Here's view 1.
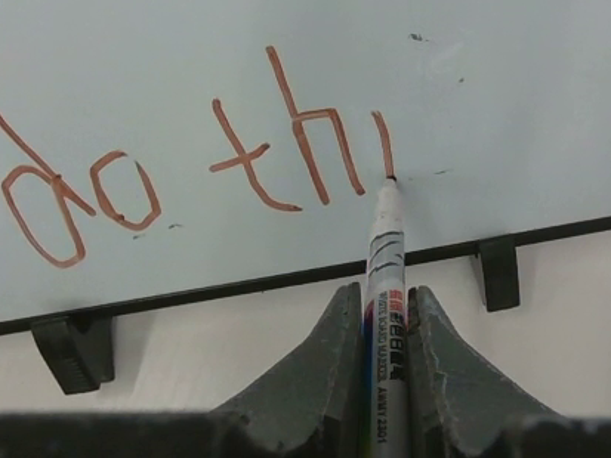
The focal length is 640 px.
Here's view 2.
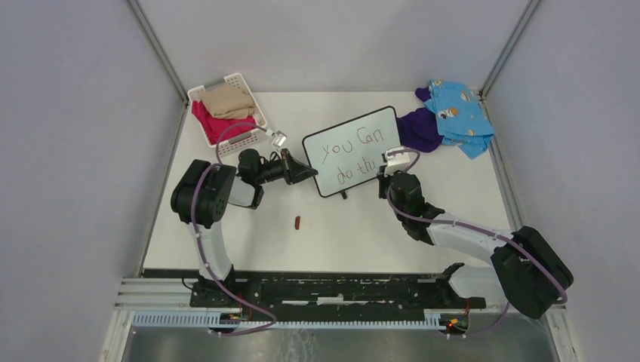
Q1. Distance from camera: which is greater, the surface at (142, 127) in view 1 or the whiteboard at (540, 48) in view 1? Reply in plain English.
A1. The surface at (142, 127) in view 1 is farther.

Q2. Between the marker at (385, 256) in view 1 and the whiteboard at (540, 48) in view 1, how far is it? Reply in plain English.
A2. About 7.5 cm.

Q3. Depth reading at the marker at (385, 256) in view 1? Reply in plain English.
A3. It's 16.5 cm away.

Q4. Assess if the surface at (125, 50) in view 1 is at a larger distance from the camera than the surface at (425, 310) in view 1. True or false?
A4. true

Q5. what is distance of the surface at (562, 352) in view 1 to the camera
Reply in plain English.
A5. I'd say 24.1 cm.

